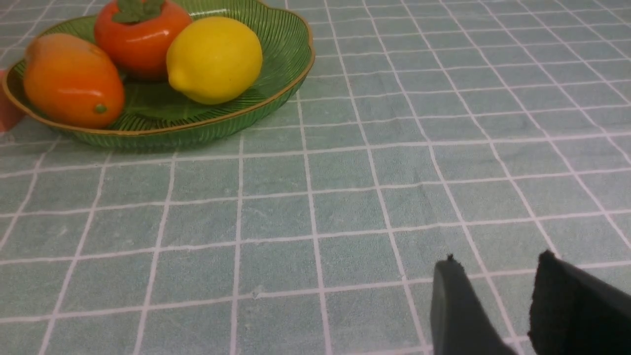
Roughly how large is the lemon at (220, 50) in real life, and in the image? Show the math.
Real span ≈ 7.6 cm
Endpoints: (191, 99), (238, 21)
Apparent span = √((238 − 191)² + (99 − 21)²) = 91 px
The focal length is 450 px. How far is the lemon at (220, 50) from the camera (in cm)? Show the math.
Distance = focal length × real span / apparent span = 450 × 7.6 / 91 = 37.6 cm
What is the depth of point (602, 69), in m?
0.434
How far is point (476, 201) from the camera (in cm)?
30.4
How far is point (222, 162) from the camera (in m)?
0.335
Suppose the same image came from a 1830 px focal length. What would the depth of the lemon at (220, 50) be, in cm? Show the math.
Distance = focal length × real span / apparent span = 1830 × 7.6 / 91 = 152.8 cm
